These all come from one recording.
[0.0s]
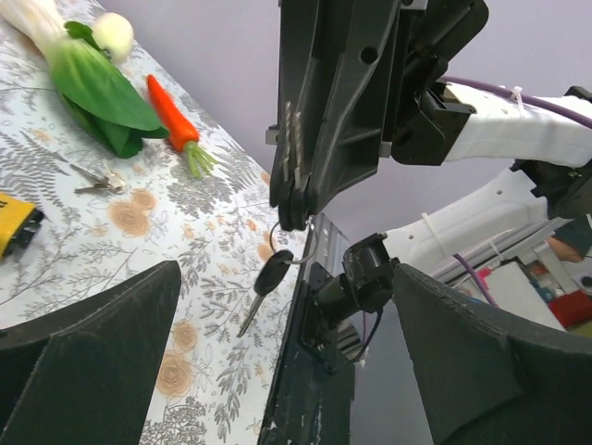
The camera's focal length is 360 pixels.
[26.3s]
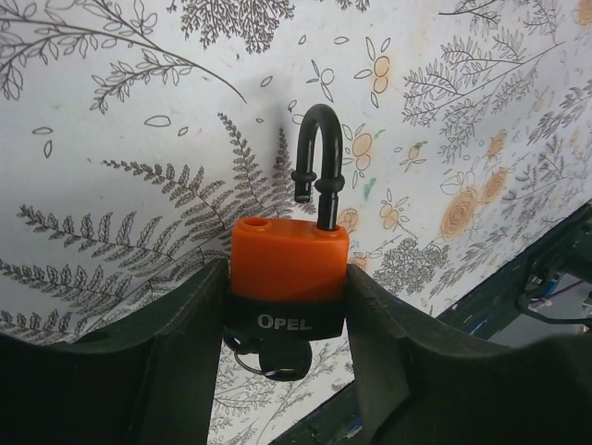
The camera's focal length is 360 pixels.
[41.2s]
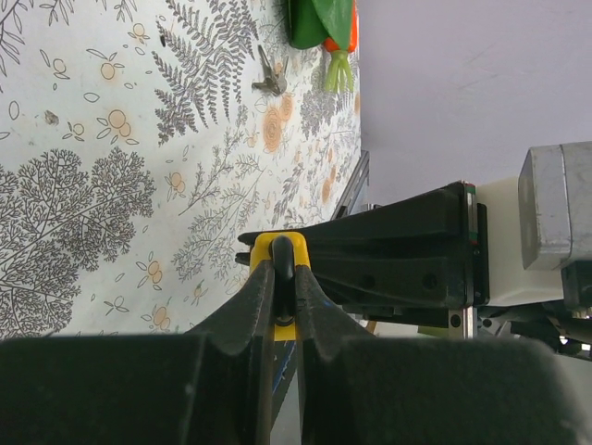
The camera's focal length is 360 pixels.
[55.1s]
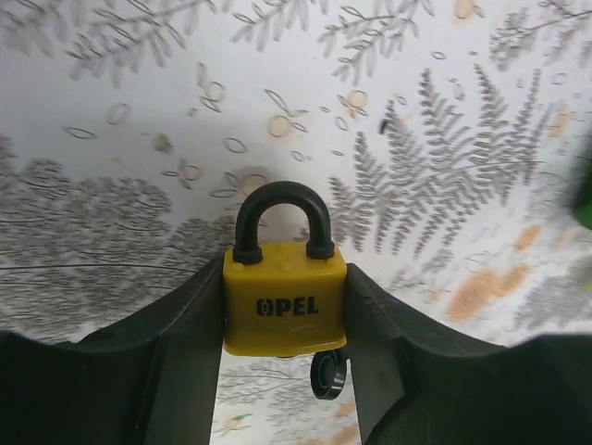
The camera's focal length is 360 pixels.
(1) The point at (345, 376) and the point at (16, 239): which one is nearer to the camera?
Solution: The point at (16, 239)
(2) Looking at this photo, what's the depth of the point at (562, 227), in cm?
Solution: Approx. 26.4 cm
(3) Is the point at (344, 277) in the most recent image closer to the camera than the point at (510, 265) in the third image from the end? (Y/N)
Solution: Y
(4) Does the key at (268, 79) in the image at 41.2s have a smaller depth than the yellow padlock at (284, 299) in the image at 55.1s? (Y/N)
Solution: N
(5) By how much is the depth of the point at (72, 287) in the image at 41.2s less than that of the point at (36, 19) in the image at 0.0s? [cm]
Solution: 23.1 cm
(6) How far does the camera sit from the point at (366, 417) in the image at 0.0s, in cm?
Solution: Approx. 49.7 cm
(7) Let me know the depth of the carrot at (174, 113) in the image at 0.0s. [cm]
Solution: Approx. 53.5 cm
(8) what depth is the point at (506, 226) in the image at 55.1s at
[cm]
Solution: Approx. 23.0 cm
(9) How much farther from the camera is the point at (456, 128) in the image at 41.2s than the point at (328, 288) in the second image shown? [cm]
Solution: 57.8 cm
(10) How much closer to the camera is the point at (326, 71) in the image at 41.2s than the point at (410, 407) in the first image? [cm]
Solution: 10.8 cm
